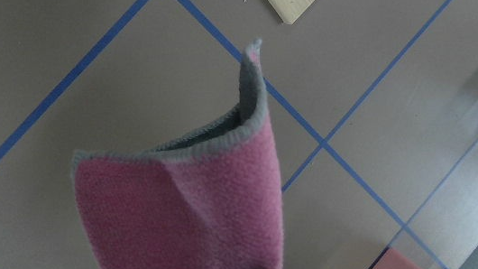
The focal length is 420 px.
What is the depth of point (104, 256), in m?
0.179
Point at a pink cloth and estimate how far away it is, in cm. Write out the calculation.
Position in the image: (182, 216)
Endpoints: (76, 194), (278, 162)
Span in the image = sqrt((278 - 76)**2 + (194 - 162)**2) = 205 px
Actual span ~ 8.7 cm
Depth = focal length * actual span / span in the image = 420 * 8.7 / 205 = 17.8 cm
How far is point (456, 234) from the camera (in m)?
1.078
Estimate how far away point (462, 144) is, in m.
0.921
